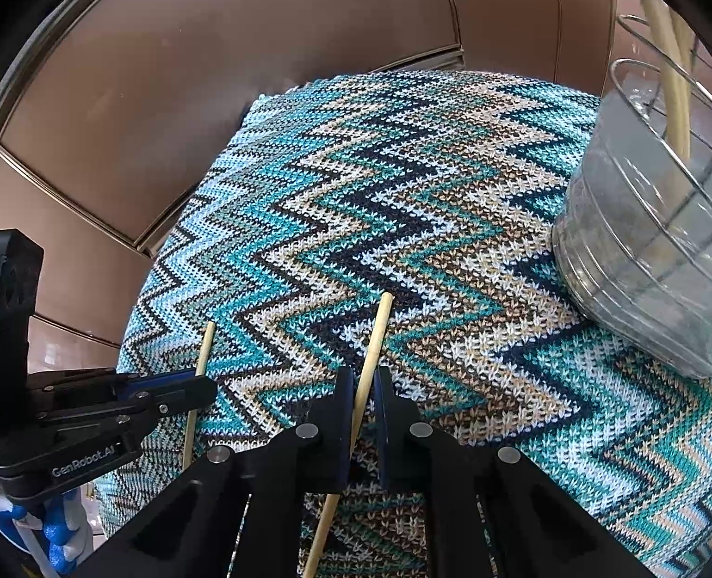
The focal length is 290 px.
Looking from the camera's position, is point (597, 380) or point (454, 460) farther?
point (597, 380)

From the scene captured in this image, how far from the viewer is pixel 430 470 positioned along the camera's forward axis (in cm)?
6.1

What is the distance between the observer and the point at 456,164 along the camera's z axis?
0.15 metres

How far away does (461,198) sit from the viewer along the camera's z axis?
142 mm

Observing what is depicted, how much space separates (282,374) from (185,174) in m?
0.31

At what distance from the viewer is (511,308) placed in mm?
114

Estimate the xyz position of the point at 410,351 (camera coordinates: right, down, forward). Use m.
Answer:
(0.024, 0.027, 0.122)

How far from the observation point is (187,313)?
179mm

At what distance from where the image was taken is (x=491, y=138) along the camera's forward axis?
0.15 meters

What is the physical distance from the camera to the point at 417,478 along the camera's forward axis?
0.06 metres

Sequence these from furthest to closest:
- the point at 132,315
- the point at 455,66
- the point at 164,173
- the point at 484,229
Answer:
the point at 455,66 > the point at 164,173 > the point at 132,315 > the point at 484,229

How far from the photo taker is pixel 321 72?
275 millimetres

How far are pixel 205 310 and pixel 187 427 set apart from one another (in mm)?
79

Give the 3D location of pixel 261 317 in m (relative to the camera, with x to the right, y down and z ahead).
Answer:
(-0.054, 0.016, 0.154)

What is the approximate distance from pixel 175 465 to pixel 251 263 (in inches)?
5.93

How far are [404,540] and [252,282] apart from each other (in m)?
0.16

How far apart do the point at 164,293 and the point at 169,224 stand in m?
0.20

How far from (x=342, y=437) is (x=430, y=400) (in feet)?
0.16

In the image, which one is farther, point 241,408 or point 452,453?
point 241,408

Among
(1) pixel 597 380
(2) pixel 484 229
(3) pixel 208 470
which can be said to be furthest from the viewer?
(2) pixel 484 229

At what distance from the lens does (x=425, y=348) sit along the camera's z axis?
0.394ft

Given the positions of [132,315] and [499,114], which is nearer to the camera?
[499,114]

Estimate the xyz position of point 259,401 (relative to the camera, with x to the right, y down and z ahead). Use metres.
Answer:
(-0.051, 0.059, 0.136)
